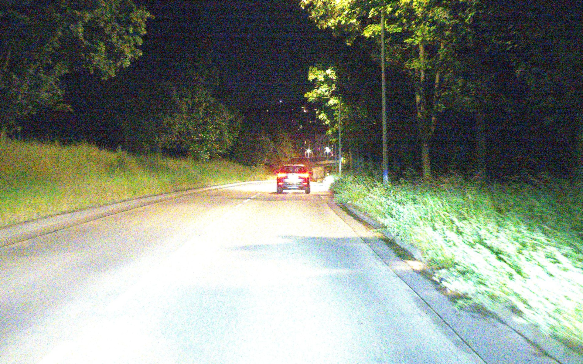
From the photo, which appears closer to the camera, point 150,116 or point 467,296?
point 467,296

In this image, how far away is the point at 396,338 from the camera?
913 cm

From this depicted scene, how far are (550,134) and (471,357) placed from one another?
1284 inches

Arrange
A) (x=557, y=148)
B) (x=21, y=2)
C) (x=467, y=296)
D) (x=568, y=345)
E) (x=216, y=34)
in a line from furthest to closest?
1. (x=216, y=34)
2. (x=557, y=148)
3. (x=21, y=2)
4. (x=467, y=296)
5. (x=568, y=345)

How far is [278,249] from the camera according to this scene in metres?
18.1

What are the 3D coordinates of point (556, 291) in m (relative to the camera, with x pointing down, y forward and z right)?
(0.91, 8.38, 2.15)

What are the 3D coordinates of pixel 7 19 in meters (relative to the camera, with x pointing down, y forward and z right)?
(-3.80, 24.98, -6.78)

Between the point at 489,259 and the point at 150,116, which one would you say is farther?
the point at 150,116

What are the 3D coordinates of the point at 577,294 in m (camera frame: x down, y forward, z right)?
(0.91, 8.25, 2.28)

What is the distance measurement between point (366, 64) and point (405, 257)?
29264 mm

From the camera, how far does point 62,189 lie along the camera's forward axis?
25.8m

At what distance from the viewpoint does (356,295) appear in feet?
39.4

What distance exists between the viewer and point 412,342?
887cm

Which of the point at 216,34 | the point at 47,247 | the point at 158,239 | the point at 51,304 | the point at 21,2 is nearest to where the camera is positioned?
the point at 51,304

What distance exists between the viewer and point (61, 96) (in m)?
29.6

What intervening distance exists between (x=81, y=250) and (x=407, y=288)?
6.74 meters

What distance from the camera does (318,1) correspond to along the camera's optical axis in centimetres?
3402

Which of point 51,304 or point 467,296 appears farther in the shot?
point 467,296

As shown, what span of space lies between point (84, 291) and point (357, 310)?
335 centimetres

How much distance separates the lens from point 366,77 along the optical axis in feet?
143

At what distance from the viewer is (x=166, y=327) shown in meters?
9.53

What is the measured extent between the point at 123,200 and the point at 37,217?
10978 millimetres

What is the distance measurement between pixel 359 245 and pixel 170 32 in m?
42.2
